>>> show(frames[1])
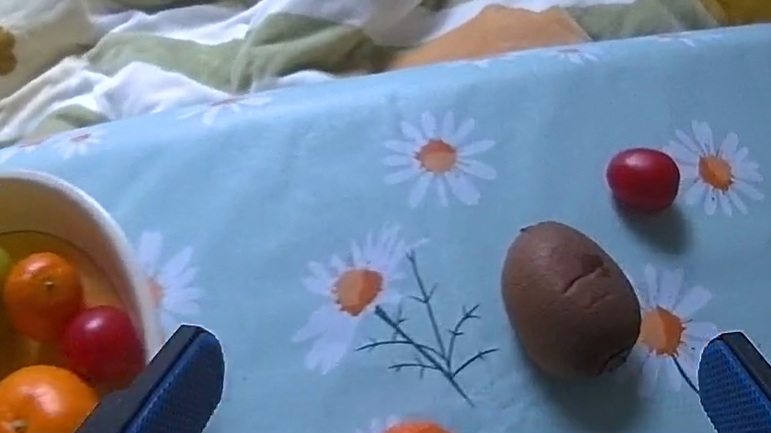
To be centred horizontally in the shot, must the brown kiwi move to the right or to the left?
left

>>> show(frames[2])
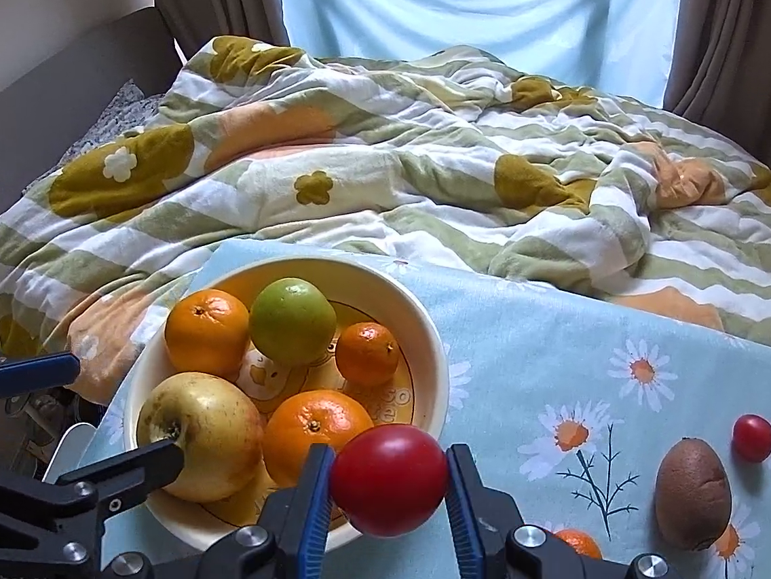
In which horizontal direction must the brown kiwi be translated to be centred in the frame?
left

